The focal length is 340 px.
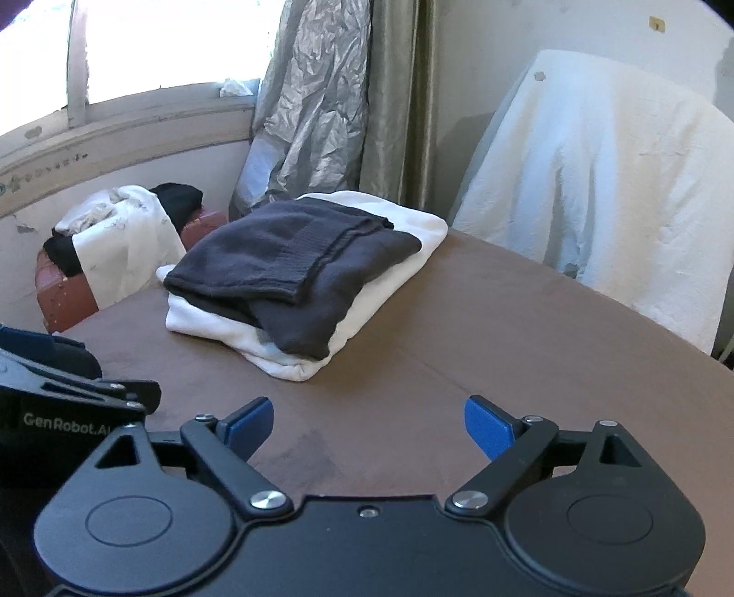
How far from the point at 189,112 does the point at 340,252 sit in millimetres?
653

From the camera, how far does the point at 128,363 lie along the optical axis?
32.0 centimetres

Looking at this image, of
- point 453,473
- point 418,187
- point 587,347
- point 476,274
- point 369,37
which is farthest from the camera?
point 418,187

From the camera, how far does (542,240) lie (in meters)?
0.79

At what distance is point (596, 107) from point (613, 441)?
0.88 metres

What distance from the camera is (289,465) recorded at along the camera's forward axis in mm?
258

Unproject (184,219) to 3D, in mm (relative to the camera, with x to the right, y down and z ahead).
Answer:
(-341, -181, 553)

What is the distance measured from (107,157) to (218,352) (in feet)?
2.06

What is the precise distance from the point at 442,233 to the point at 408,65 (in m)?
0.70

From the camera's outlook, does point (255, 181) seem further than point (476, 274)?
Yes

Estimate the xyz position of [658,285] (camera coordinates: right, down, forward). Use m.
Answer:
(0.716, -0.075, 0.604)

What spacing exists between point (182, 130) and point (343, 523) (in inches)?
36.28

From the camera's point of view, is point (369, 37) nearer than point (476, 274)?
No

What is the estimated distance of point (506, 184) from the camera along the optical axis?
2.687ft

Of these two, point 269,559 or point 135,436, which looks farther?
point 135,436

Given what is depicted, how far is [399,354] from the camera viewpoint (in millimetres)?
386

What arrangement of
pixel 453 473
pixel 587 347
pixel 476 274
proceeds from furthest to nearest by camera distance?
pixel 476 274 → pixel 587 347 → pixel 453 473

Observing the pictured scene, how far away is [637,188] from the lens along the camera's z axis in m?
0.56

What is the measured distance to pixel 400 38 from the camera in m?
0.81

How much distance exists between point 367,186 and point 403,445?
93.5cm

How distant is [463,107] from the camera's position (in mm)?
1006

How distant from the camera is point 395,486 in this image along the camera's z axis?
0.832 ft

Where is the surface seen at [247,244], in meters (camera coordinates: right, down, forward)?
(-0.147, -0.087, 0.393)
